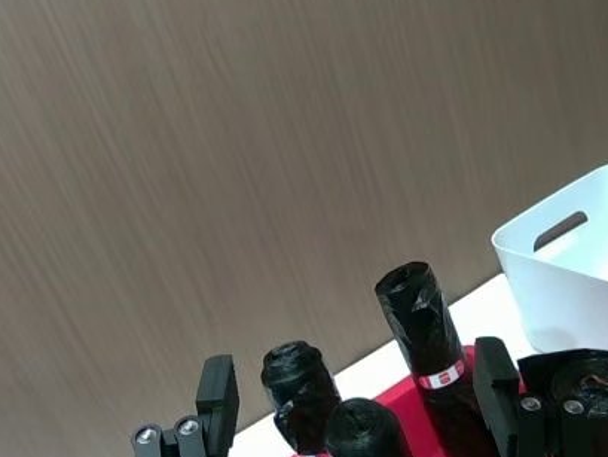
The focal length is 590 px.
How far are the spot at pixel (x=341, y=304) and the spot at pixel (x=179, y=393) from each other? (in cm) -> 17.5 centimeters
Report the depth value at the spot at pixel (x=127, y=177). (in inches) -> 19.5 inches
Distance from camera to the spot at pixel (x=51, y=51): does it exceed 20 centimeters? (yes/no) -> Yes
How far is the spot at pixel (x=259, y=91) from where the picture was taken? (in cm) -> 52.5 centimeters
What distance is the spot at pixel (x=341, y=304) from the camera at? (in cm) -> 60.3 centimeters
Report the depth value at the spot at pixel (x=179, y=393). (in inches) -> 21.7 inches
